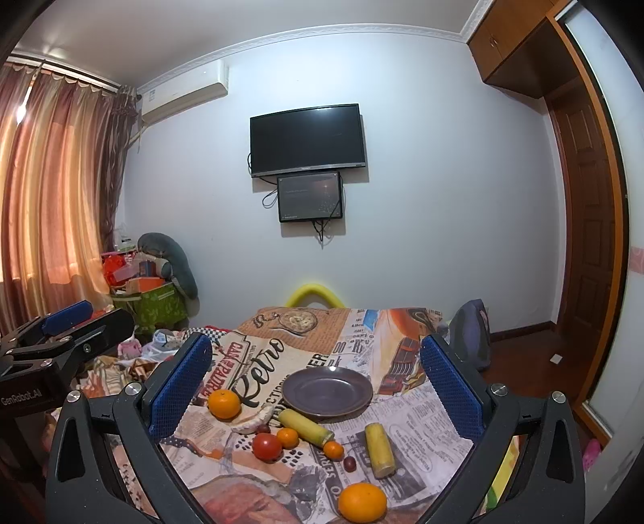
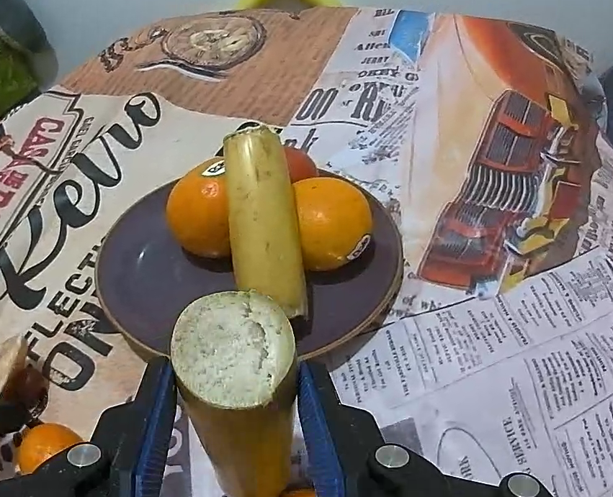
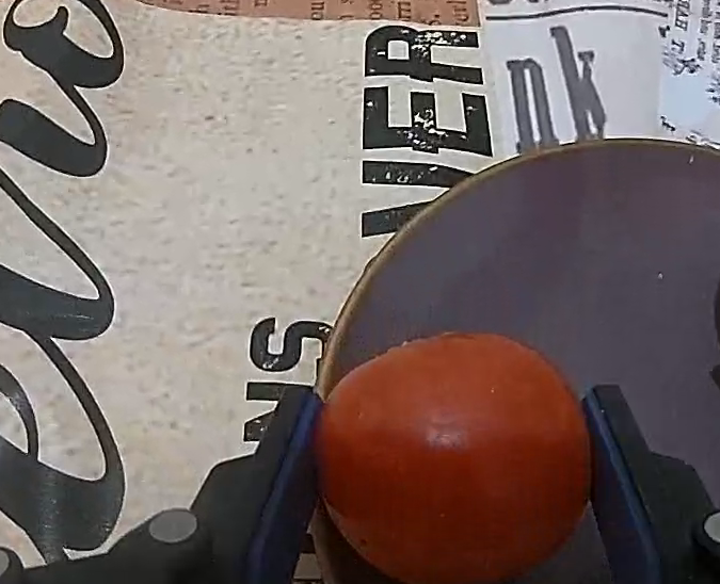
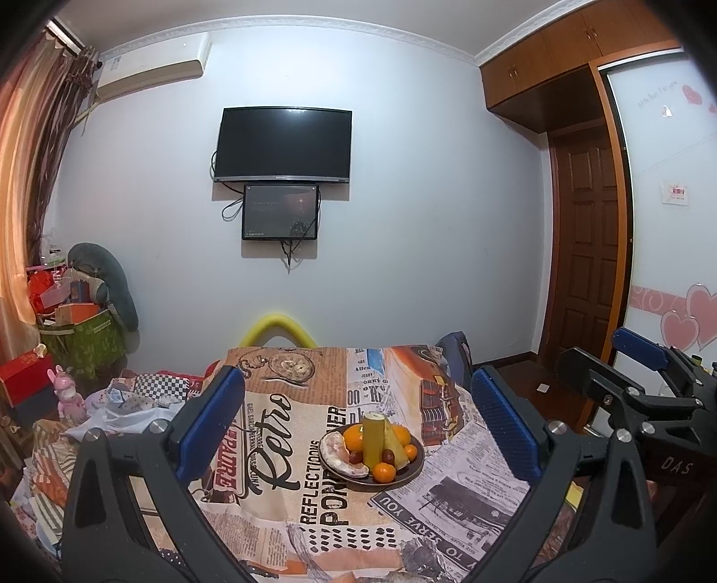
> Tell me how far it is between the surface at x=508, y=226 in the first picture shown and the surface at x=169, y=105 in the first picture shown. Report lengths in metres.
2.76
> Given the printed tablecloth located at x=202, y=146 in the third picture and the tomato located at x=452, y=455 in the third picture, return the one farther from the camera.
printed tablecloth
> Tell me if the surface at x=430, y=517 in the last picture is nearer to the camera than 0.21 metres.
no
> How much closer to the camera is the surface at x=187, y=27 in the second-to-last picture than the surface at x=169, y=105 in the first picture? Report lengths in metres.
1.23
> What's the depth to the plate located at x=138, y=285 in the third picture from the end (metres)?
0.26
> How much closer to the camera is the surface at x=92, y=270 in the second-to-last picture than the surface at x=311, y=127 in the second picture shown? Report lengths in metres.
0.23
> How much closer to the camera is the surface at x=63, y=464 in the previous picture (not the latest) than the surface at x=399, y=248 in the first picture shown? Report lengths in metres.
1.37
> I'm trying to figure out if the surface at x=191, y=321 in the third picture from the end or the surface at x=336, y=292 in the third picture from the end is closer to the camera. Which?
surface at x=191, y=321 in the third picture from the end
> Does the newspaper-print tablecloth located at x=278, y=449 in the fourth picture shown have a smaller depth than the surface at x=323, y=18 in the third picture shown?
no
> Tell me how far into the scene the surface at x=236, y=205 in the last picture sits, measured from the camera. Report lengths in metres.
1.32
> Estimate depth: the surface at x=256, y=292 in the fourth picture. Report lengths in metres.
1.43
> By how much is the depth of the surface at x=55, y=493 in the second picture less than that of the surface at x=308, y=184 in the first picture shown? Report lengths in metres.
1.39
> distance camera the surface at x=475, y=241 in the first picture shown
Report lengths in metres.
1.43
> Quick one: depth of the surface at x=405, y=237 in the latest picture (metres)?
1.60
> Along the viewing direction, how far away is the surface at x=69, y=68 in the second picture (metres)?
1.39
